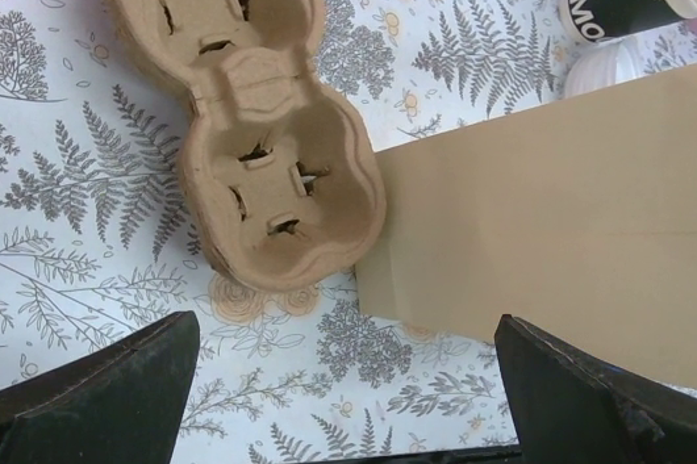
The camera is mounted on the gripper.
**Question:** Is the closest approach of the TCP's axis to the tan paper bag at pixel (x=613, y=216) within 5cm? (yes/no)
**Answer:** No

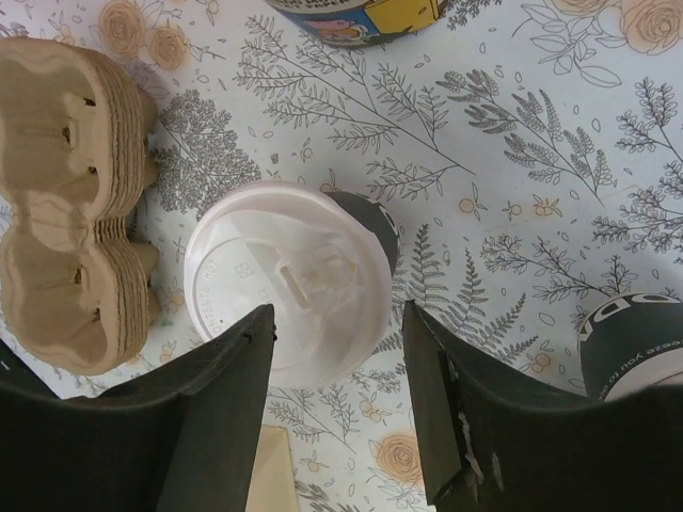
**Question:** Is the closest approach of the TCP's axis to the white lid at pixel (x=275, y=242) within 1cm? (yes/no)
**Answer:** No

